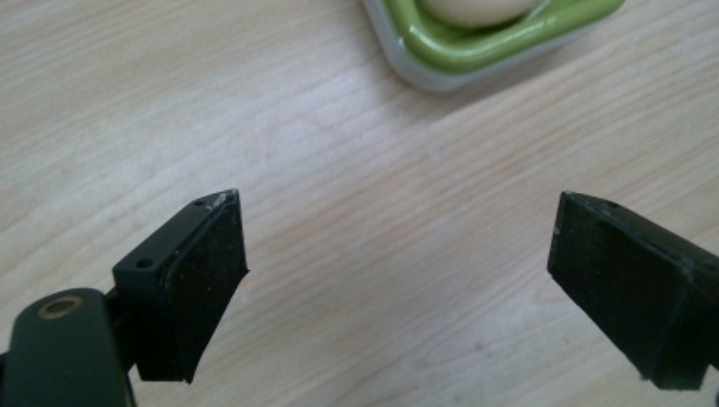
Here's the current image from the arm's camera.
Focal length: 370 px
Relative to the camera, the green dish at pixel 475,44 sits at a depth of 123 millimetres.
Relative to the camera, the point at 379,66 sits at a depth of 155 millimetres.
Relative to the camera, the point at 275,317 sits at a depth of 154 millimetres.
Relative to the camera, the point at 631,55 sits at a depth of 165 millimetres.
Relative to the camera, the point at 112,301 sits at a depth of 66 millimetres.
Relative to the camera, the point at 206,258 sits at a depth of 79 millimetres.
